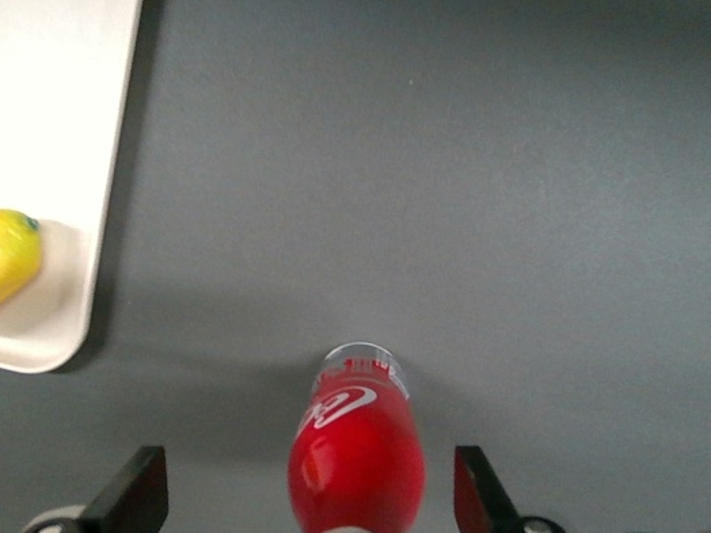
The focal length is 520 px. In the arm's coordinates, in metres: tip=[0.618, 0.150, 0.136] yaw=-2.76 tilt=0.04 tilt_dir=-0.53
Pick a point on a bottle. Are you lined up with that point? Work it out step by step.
Bottle: pixel (357, 475)
Spot straight below the gripper: (316, 405)
Offset right in the image: about 0.016 m
Offset up in the image: about -0.009 m
Image right, in the arm's axes = (cos(yaw), sin(yaw)) = (cos(-2.76), sin(-2.76)) = (-0.928, -0.372)
Image up, in the arm's axes = (-sin(yaw), cos(yaw)) = (0.372, -0.928)
Move = offset right * image right + offset up * image up = 0.016 * (-0.928, -0.372) + (-0.009) * (0.372, -0.928) = (-0.018, 0.002) m
Goal = tip + move = (0.618, 0.150) + (-0.018, 0.002) = (0.600, 0.152) m
Distance to move = sqrt((-0.018)^2 + 0.002^2) = 0.018 m
Lined up (within 0.02 m)? 0.018 < 0.02, so yes
